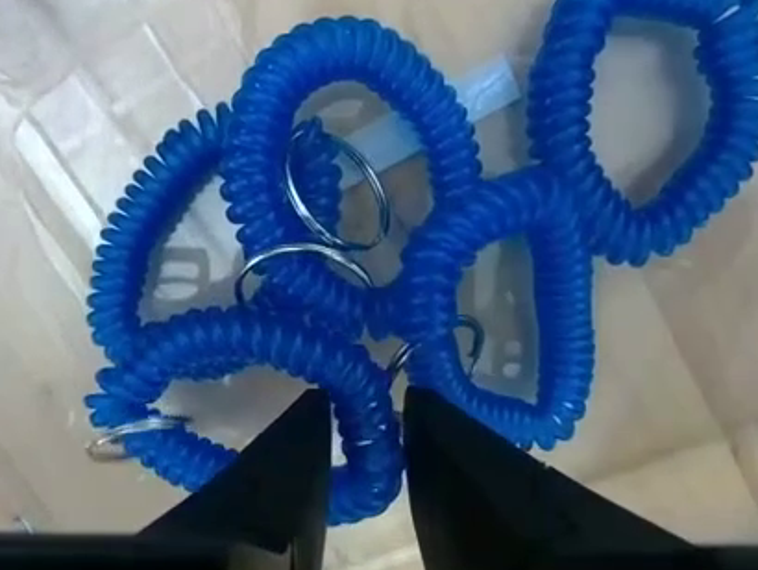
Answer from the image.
<question>If the goal is alignment with the blue spring keychain, is the correct sideways move for the gripper right or left?</question>
<answer>Right</answer>
<question>in the photo, which way should the gripper shift sideways to get in line with the blue coil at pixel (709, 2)?</question>
<answer>Right</answer>
<question>Tell me if the blue spring keychain is up or down from the blue coil in this photo.</question>
<answer>Down</answer>
